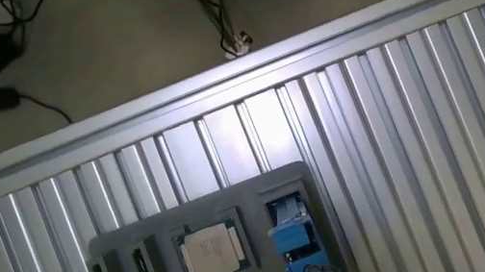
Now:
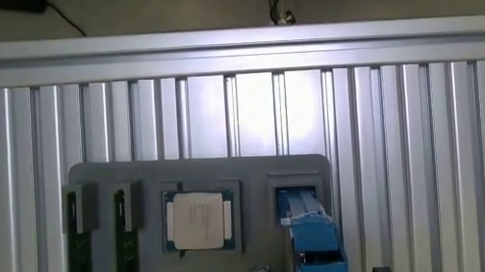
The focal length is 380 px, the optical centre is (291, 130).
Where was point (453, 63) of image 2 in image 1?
[387, 45]
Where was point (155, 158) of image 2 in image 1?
[158, 211]
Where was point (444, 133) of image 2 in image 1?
[398, 107]
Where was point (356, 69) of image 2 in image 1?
[305, 77]
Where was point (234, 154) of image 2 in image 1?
[225, 185]
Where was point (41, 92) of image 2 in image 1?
[42, 187]
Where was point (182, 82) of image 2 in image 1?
[160, 137]
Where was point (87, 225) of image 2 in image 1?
out of view
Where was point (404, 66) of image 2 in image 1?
[345, 61]
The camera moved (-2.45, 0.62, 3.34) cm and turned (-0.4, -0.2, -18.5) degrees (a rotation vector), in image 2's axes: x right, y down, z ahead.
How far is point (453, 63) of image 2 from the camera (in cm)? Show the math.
Match in image 1: (387, 45)
Lens distortion: small
Without the rotation = (387, 45) rotated by (0.4, 0.2, 18.5) degrees = (411, 77)
Parallax in x = 411 - 453 = -42 px
Pixels from centre = 411 - 291 = 120 px
Depth = (focal length * move right - pixels from centre * move ahead) / parallax = (380 * (-2.45) - 120 * 3.34) / (-42) = (-931 - 400.8) / (-42) = -1331.8 / (-42) = 31.7 cm
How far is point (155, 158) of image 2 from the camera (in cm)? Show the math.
Match in image 1: (158, 211)
Lens distortion: small
Without the rotation = (158, 211) rotated by (0.4, 0.2, 18.5) degrees = (141, 162)
Parallax in x = 141 - 155 = -14 px
Pixels from centre = 141 - 291 = -150 px
Depth = (focal length * move right - pixels from centre * move ahead) / parallax = (380 * (-2.45) - (-150) * 3.34) / (-14) = (-931 - (-501)) / (-14) = -430 / (-14) = 30.7 cm
